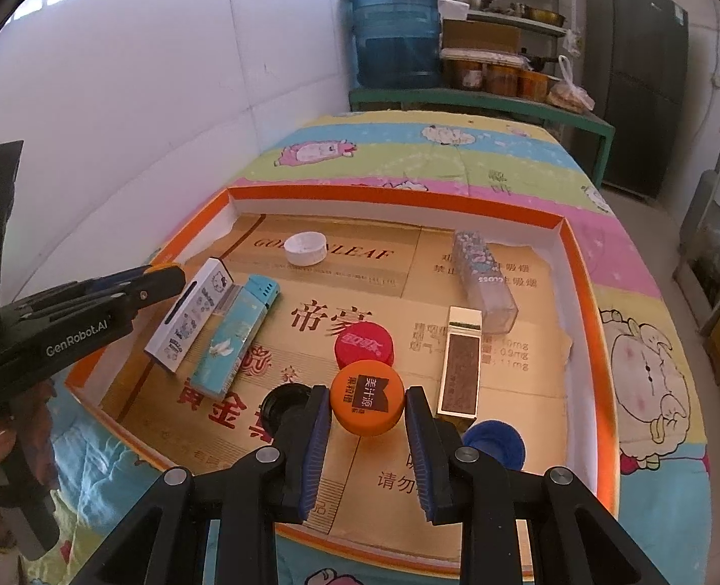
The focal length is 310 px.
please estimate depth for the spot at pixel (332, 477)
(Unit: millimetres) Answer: 122 millimetres
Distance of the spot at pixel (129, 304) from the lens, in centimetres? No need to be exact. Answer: 11 centimetres
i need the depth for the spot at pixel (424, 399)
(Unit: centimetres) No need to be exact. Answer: 11 centimetres
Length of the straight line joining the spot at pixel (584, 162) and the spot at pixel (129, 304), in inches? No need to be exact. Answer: 90 inches
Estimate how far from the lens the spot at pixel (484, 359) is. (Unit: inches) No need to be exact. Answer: 6 inches
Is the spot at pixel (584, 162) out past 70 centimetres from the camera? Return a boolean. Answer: True
